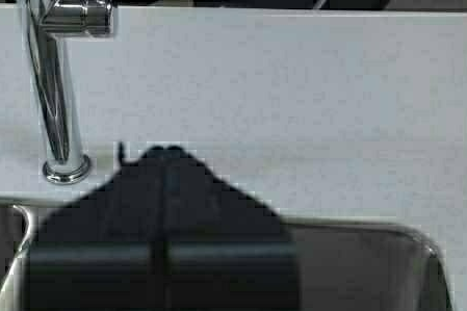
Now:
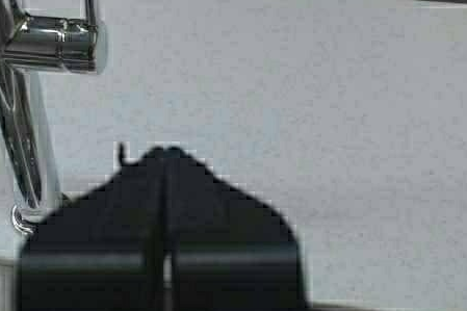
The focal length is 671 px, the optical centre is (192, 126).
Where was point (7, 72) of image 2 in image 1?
[46, 42]
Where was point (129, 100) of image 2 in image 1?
[134, 91]
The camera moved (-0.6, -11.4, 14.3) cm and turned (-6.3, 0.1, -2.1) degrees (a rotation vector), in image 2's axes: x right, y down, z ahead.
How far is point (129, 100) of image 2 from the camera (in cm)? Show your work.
In image 1: (134, 91)
Lens distortion: small
Without the rotation = (134, 91) rotated by (6.3, -0.1, 2.1) degrees = (135, 14)
Disparity in y = 14 - 100 = -86 px
Pixels from centre = 14 - 126 = -112 px
Depth = (focal length * move down - pixels from centre * move ahead) / disparity = (671 * (-11.4) - (-112) * 14.3) / (-86) = (-7649.4 - (-1601.6)) / (-86) = -6047.8 / (-86) = 70.3 cm
